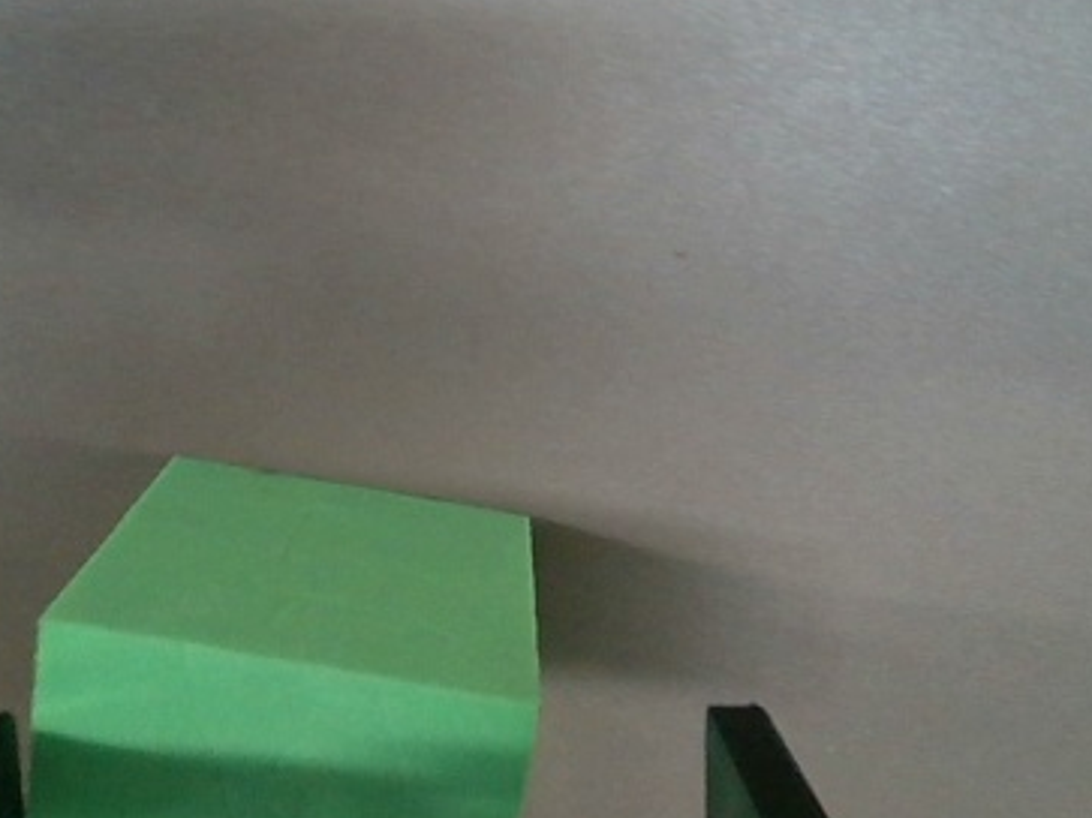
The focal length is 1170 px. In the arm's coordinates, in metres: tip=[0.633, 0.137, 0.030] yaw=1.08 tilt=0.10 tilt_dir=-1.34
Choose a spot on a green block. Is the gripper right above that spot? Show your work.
Green block: pixel (287, 672)
Going straight down, the gripper lands at: (367, 726)
Offset right in the picture ≈ -0.005 m
Offset up in the picture ≈ 0.022 m
Picture right, in the arm's axes = (cos(yaw), sin(yaw)) = (cos(1.08), sin(1.08)) = (0.471, 0.882)
Picture up, in the arm's axes = (-sin(yaw), cos(yaw)) = (-0.882, 0.471)
Move = offset right × picture right + offset up × picture up = -0.005 × (0.471, 0.882) + 0.022 × (-0.882, 0.471) = (-0.022, 0.006) m
New position = tip + move = (0.633, 0.137) + (-0.022, 0.006) = (0.611, 0.143) m
Distance to move = √((-0.022)² + 0.006²) = 0.023 m
Lined up (within 0.02 m)? 0.023 ≥ 0.02, so no
